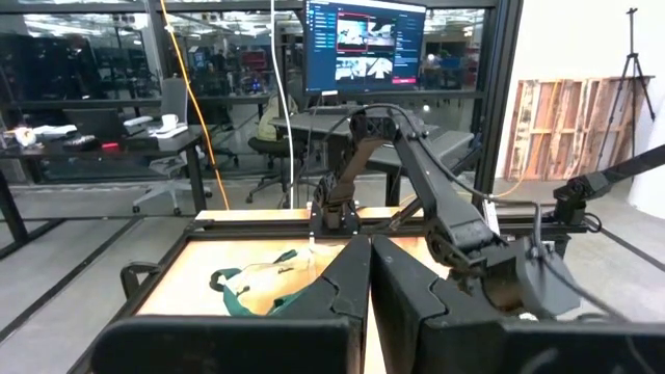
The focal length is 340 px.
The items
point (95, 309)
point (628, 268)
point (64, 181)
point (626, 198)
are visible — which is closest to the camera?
point (95, 309)

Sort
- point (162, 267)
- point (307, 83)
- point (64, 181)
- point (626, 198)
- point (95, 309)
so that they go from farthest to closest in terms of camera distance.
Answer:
point (64, 181) > point (626, 198) > point (95, 309) > point (307, 83) > point (162, 267)

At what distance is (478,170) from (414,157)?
34.8 centimetres

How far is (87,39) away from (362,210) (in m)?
3.741

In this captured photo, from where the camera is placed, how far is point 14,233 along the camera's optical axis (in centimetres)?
243.6

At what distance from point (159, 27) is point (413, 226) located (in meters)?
3.392

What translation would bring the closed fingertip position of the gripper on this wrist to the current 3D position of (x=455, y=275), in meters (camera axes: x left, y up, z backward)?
(-0.146, -0.092, -0.325)

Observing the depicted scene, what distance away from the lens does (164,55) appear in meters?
3.234

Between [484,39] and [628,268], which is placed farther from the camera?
[484,39]

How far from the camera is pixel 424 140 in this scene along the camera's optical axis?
52.9cm

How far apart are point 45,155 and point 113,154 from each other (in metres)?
0.387

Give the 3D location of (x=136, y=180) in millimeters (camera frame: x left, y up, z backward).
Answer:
(2078, 103, -3488)

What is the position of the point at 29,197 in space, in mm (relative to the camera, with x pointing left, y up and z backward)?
(2988, -76, -3247)

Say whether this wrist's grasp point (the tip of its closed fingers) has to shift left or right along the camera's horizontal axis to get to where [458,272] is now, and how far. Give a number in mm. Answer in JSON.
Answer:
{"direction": "right", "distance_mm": 146}

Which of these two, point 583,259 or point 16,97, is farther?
point 16,97

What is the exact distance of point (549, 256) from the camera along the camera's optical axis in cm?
36.1

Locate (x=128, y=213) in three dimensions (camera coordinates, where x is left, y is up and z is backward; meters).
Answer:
(1.804, -0.203, -2.904)

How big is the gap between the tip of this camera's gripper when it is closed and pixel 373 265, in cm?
2.4

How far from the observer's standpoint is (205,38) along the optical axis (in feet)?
10.976

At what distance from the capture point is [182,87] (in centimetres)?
278.0

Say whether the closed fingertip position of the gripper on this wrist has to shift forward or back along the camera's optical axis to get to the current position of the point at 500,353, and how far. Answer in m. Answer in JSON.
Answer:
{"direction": "back", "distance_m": 0.074}

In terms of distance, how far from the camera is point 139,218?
2.853 metres

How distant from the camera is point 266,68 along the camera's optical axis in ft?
11.225

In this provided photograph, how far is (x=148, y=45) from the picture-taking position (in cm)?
328.1

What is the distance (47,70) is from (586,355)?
4559mm

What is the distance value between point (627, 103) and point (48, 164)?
19.034 ft

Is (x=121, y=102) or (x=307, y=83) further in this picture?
(x=121, y=102)
